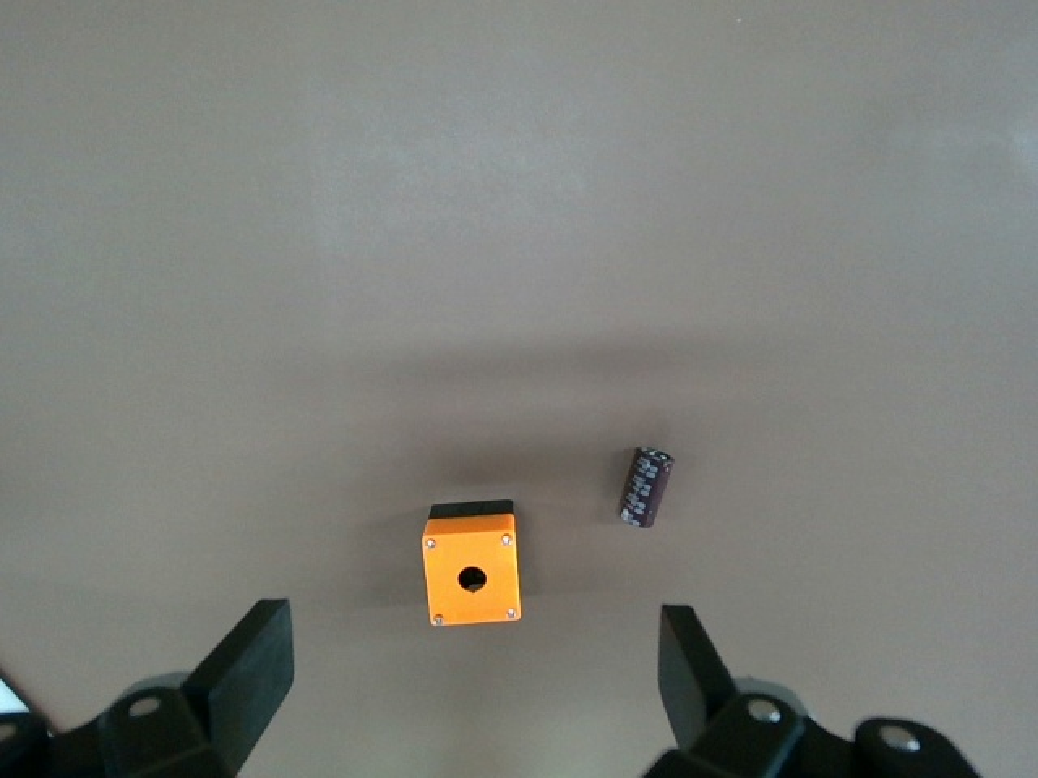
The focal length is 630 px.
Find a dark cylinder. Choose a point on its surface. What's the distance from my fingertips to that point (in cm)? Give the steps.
Where the fingertips would meet: pixel (481, 619), depth ≈ 16.4 cm
Dark cylinder: pixel (644, 485), depth ≈ 51.9 cm
Ahead = object depth − fingertip depth = 51.9 − 16.4 = 35.5 cm
Right of the fingertips ≈ 11.1 cm
Down from the fingertips ≈ 1.8 cm
Total distance = √(ahead² + right² + down²) = √(35.5² + 11.1² + 1.8²) = 37.2 cm
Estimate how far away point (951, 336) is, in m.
0.528
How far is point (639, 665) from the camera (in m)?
0.589
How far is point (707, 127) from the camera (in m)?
0.483
